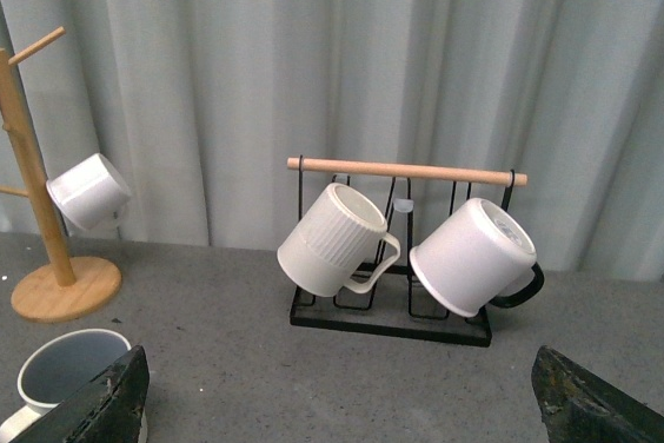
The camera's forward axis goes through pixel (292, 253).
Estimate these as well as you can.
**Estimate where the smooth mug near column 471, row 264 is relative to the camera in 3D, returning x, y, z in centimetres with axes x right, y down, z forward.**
(16.8, 1.1, 44.0)

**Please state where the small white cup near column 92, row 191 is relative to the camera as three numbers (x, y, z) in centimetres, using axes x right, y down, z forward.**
(-22.4, -6.9, 52.3)

